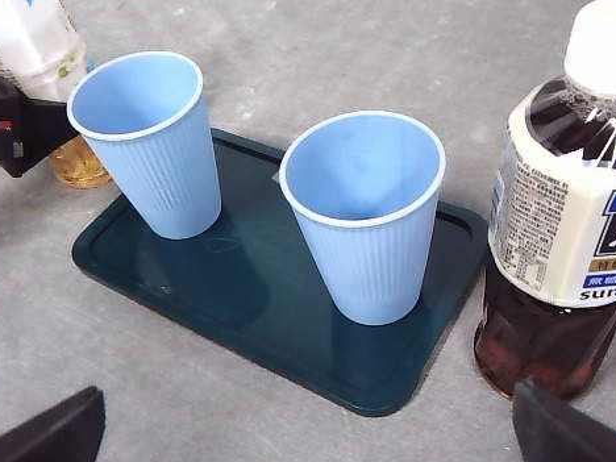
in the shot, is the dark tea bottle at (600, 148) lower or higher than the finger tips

higher

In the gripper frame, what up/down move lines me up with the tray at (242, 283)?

down: 3.3in

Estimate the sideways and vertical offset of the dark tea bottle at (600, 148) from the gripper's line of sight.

right: 3.7in and up: 1.4in

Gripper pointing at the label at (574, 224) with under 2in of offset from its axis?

no

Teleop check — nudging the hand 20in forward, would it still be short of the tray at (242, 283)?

no

